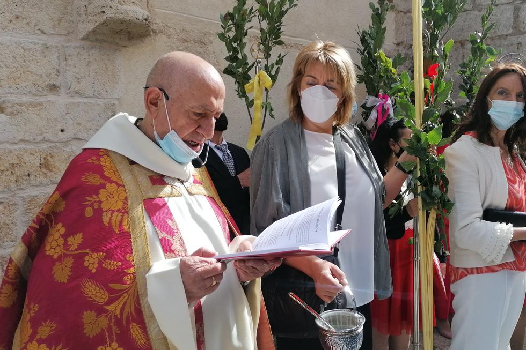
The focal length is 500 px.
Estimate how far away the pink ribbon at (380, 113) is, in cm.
346.1
